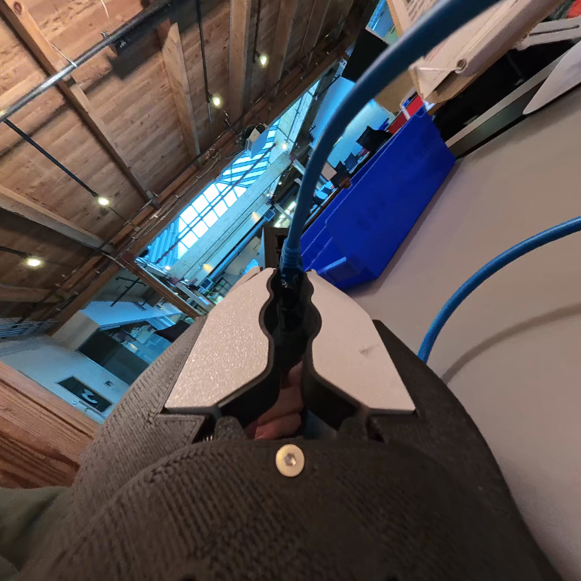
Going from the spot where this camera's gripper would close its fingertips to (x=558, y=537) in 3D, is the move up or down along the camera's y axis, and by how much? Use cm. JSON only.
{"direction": "down", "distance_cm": 8.5}

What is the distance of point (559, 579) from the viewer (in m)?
0.040

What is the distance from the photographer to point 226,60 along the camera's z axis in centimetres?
398.3

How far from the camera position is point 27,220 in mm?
3108

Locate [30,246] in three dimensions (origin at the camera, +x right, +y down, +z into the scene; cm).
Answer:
(-363.5, -62.0, 340.7)

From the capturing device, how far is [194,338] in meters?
0.084

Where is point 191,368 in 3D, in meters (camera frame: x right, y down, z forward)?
(-0.030, 0.024, 0.074)

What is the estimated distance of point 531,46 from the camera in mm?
756

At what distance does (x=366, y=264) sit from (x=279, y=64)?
6.254m

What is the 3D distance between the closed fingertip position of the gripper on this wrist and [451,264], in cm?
16.2

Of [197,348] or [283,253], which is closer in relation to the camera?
[197,348]

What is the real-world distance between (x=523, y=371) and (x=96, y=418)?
492.9 cm

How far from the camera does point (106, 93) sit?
2820 mm

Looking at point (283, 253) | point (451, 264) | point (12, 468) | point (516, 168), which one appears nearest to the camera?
point (283, 253)

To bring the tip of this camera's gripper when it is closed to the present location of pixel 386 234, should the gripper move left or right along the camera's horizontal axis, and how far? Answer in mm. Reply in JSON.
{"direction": "right", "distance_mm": 128}

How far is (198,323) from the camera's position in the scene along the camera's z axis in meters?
0.091

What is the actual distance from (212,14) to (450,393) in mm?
4940

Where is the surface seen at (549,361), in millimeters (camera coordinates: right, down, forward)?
(117, 32, 110)

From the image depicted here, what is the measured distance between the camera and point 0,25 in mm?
1817

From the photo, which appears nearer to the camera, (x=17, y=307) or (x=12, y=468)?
(x=12, y=468)

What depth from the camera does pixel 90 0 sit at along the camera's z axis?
2.121m

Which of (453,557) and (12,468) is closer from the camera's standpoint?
(453,557)

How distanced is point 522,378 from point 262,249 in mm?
158

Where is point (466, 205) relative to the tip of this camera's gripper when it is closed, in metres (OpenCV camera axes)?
(0.196, -0.087, 0.127)

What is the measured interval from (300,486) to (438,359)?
5.72 inches

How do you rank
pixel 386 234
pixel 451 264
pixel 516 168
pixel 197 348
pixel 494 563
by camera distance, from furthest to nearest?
pixel 386 234, pixel 516 168, pixel 451 264, pixel 197 348, pixel 494 563

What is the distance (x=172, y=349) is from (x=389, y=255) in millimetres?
309
